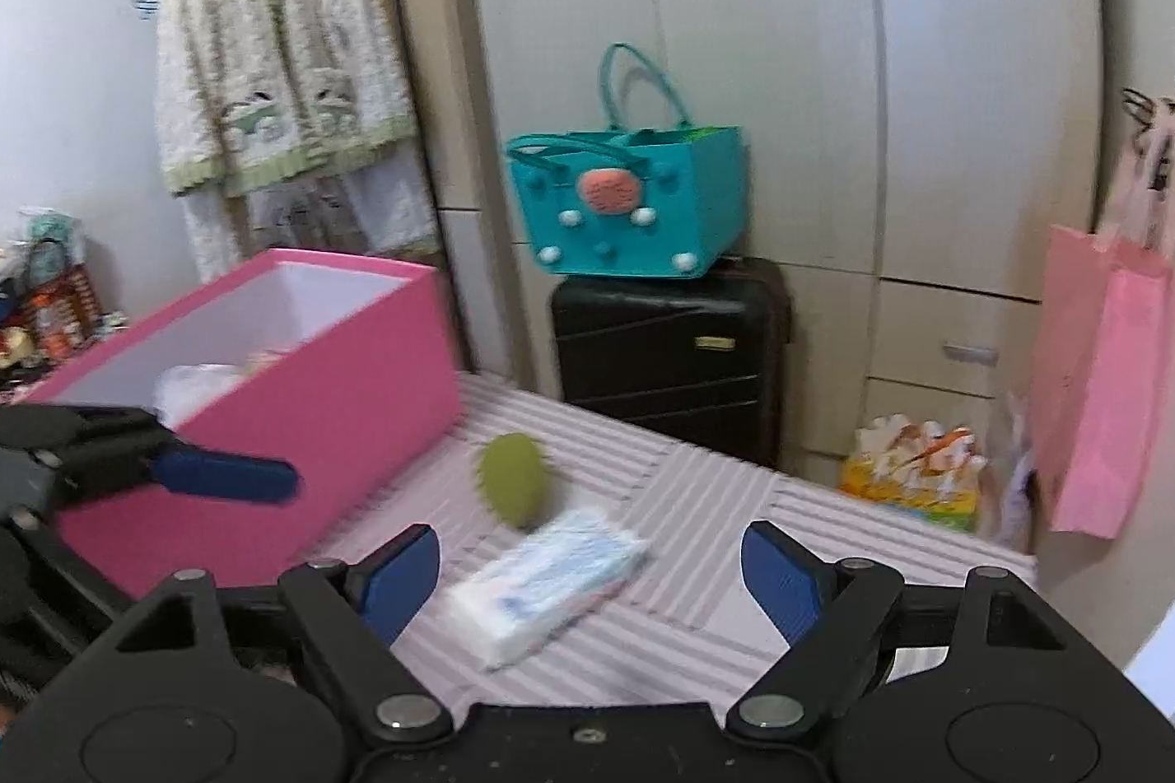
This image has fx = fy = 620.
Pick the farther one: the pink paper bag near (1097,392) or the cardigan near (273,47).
The cardigan sits farther back.
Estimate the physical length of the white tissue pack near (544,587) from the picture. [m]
Around 0.094 m long.
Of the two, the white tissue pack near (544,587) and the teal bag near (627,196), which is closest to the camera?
The closer one is the white tissue pack.
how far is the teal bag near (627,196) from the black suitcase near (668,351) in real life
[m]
Looks like 0.233 m.
